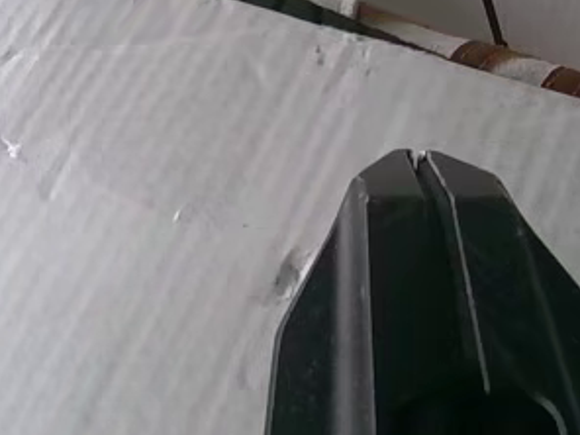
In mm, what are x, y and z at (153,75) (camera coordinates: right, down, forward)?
(-24, -25, 138)

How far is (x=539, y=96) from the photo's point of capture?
0.121 m

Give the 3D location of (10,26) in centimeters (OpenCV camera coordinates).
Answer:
(-5.3, -3.7, 15.0)

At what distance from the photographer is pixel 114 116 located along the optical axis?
136 millimetres

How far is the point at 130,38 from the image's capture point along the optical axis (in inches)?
5.63

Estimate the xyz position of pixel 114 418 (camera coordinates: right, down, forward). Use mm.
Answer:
(-24, 28, 113)

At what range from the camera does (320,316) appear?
0.070m

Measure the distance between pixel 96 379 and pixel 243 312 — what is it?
0.023 metres

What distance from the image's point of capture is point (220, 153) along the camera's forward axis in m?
0.128

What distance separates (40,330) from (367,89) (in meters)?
0.064

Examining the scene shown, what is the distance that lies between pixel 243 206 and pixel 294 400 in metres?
0.061

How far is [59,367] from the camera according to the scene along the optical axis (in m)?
0.118

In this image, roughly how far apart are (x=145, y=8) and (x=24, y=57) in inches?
0.96

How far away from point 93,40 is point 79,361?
0.199 feet

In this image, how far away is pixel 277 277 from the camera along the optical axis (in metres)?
0.117

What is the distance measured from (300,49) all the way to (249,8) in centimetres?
1.4

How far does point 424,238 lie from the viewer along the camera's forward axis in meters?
0.072

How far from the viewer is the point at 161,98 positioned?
0.444ft
